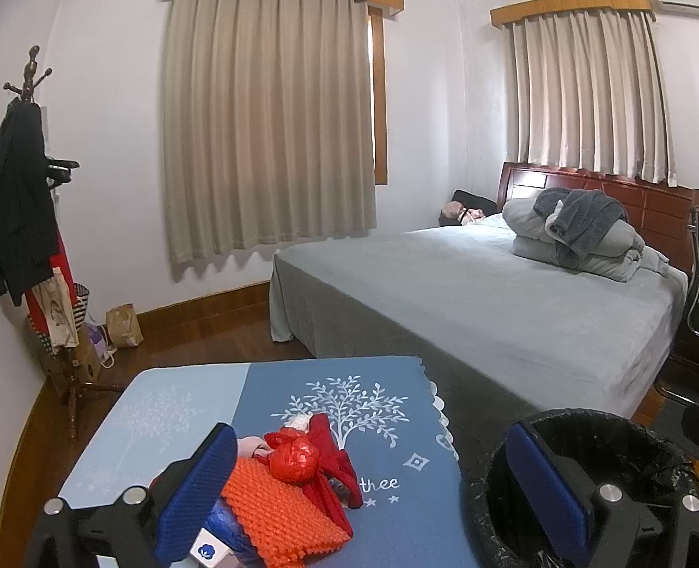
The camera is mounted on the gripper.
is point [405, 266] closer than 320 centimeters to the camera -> Yes
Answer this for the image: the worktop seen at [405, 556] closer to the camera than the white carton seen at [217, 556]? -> No
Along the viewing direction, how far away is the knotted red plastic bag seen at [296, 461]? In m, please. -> 0.307 meters
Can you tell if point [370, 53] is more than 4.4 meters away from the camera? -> No
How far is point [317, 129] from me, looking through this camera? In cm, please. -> 219.0 centimeters
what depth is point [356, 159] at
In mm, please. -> 2394 millimeters
